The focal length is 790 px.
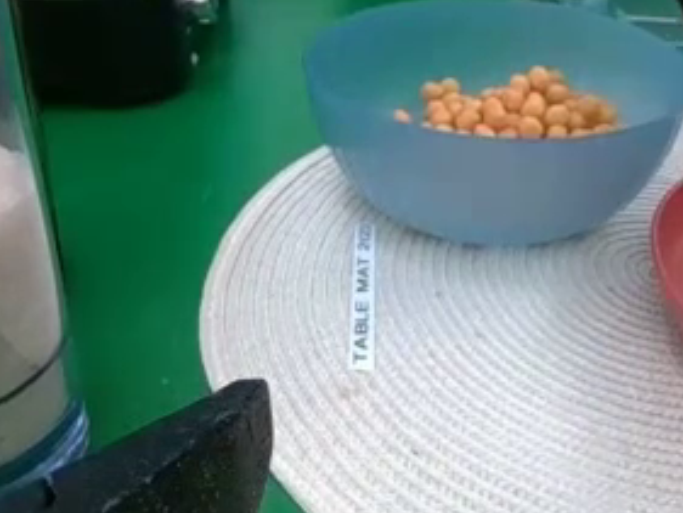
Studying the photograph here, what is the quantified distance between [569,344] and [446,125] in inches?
5.89

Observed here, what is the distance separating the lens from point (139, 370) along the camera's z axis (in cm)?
29.8

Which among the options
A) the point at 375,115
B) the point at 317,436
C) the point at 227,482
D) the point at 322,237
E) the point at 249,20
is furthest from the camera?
the point at 249,20

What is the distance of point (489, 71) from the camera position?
16.83 inches

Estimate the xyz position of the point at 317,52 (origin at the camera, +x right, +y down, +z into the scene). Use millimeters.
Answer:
(-9, -92, 364)

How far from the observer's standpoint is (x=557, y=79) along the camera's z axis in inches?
15.62

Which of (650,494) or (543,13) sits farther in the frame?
(543,13)

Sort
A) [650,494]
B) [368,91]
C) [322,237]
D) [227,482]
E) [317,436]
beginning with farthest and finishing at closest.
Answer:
[368,91], [322,237], [317,436], [650,494], [227,482]

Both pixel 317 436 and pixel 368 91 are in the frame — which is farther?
pixel 368 91

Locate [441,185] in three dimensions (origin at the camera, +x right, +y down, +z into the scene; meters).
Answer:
(0.040, -0.027, 0.306)

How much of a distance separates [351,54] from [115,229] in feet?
0.450

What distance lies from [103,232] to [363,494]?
19.6 cm

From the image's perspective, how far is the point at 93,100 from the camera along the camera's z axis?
1.586 ft

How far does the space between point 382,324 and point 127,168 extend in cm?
18.5

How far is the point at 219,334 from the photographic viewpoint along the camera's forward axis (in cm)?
30.6

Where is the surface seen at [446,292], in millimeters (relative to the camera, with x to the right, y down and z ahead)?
(43, 15, 318)

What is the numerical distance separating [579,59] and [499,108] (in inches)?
2.41

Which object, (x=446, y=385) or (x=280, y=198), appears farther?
(x=280, y=198)

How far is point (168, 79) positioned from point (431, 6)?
165 millimetres

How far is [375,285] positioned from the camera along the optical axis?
325 millimetres

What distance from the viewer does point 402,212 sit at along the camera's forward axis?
33.7 centimetres

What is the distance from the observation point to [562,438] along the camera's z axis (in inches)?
9.86

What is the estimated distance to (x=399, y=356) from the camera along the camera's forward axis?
0.290 meters
